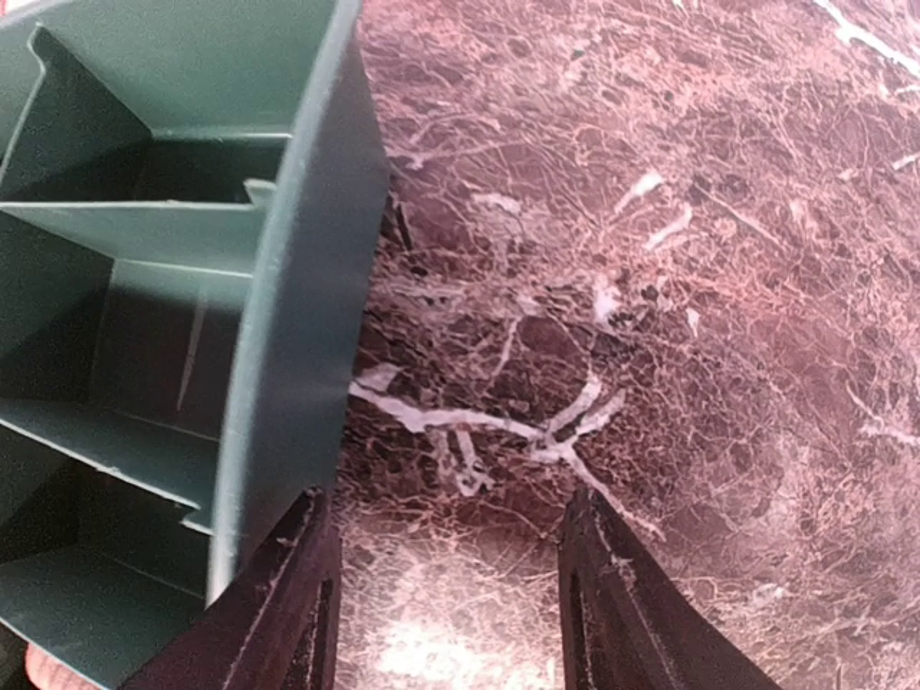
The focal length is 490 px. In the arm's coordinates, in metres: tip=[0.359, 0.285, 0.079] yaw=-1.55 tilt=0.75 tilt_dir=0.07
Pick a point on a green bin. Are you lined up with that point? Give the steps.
Green bin: pixel (193, 173)
Where the gripper would land if lowered vertically: (463, 476)
Gap right in the picture ≈ -0.104 m
Gap up in the picture ≈ 0.109 m
Picture right, in the arm's axes = (cos(yaw), sin(yaw)) = (cos(-1.55), sin(-1.55)) = (0.021, -1.000)
Picture up, in the arm's axes = (-sin(yaw), cos(yaw)) = (1.000, 0.021)
Move = gap right × picture right + gap up × picture up = -0.104 × (0.021, -1.000) + 0.109 × (1.000, 0.021) = (0.107, 0.106) m
Goal = tip + move = (0.359, 0.285) + (0.107, 0.106) = (0.466, 0.391) m
Length of the move = √(0.107² + 0.106²) = 0.151 m
Lined up (within 0.02 m)? 0.151 ≥ 0.02, so no
